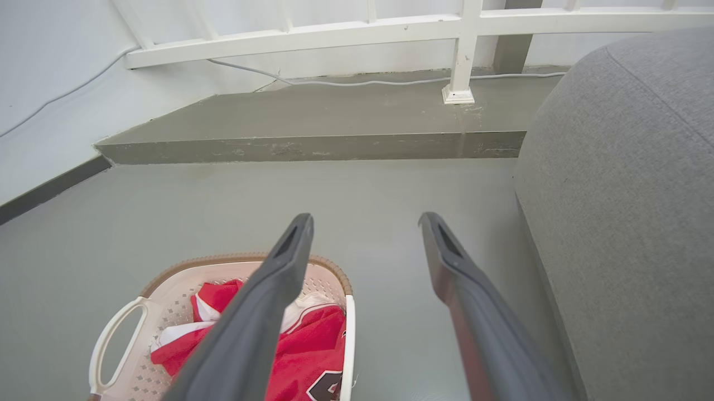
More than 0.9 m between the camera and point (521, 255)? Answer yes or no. no
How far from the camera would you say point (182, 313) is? 38.6 cm
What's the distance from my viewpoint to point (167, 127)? 78.1 cm
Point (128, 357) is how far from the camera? 31.7 cm
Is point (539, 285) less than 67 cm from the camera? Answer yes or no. yes
